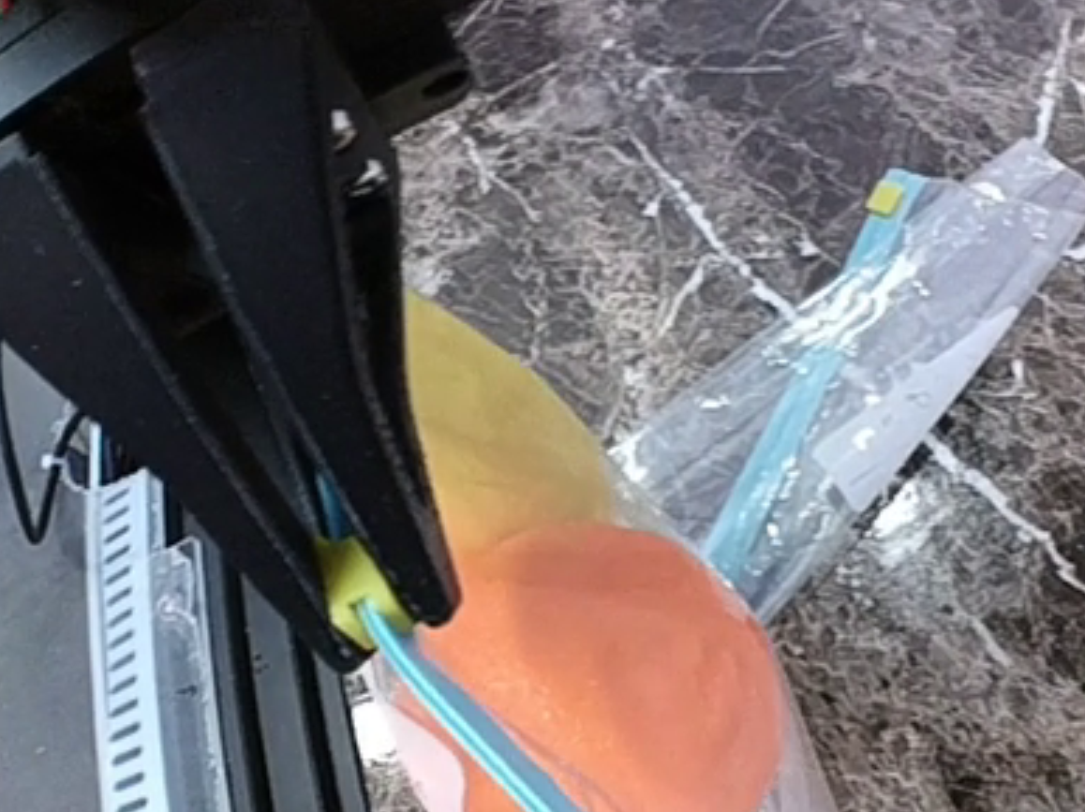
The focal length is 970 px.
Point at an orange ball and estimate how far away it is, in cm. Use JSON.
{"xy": [597, 639], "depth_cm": 15.5}
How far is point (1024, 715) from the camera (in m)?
0.25
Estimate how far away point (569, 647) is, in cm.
15.3
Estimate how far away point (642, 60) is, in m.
0.44
